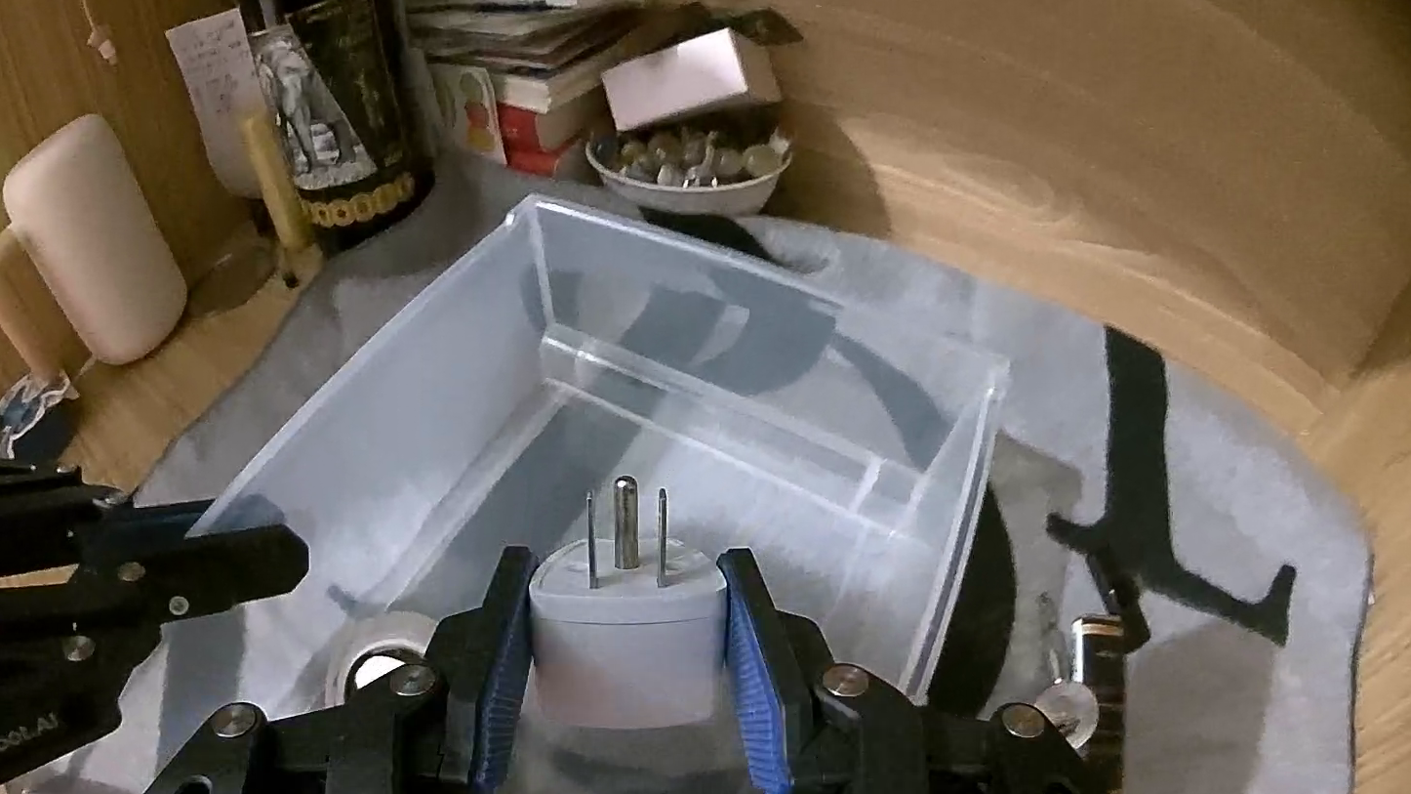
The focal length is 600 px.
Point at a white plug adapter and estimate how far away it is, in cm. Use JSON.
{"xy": [624, 653], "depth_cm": 10.3}
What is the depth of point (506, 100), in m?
0.271
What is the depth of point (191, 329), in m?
0.309
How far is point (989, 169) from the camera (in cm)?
26.5
